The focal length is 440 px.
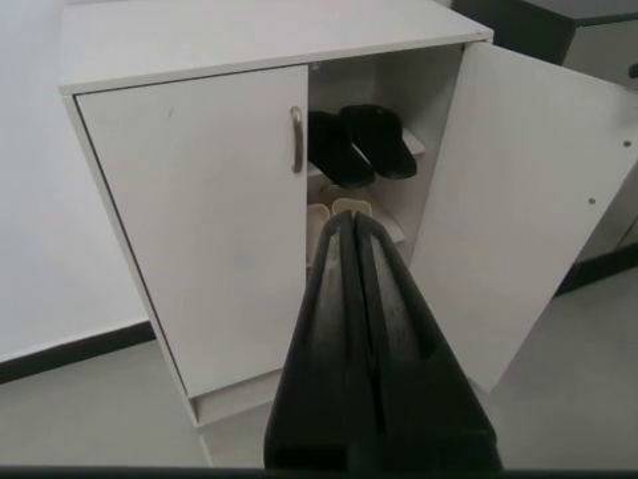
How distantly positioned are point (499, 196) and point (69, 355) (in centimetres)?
103.4

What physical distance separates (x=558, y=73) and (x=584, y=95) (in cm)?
4.0

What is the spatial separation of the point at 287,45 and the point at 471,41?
0.27 meters

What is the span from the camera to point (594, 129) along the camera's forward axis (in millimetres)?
536

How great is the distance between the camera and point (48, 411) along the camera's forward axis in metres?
1.01

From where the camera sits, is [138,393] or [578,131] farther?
[138,393]

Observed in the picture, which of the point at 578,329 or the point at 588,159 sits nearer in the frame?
the point at 588,159

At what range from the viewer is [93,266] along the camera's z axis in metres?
0.94

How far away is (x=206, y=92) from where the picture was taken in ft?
1.59

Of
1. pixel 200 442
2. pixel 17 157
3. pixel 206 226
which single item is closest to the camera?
pixel 206 226

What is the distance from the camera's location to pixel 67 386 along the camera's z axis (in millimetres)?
1051

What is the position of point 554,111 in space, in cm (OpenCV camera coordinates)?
(30.2, -16.4, 55.9)

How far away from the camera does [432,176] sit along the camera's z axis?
2.624ft

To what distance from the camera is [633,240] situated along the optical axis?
1.28 m

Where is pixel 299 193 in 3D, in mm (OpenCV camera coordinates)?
(-27, -66, 636)

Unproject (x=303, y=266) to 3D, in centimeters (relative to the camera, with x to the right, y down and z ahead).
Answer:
(-2.5, 4.6, 74.5)

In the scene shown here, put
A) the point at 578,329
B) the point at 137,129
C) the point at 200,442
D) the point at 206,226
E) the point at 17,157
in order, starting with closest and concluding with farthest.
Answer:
1. the point at 137,129
2. the point at 206,226
3. the point at 17,157
4. the point at 200,442
5. the point at 578,329

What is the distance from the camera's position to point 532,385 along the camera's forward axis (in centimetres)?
112.3

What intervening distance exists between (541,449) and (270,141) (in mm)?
962

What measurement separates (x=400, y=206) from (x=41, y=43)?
0.69 meters

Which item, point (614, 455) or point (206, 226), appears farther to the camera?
point (614, 455)

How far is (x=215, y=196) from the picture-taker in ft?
1.90

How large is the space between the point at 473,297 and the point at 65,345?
93.8 centimetres
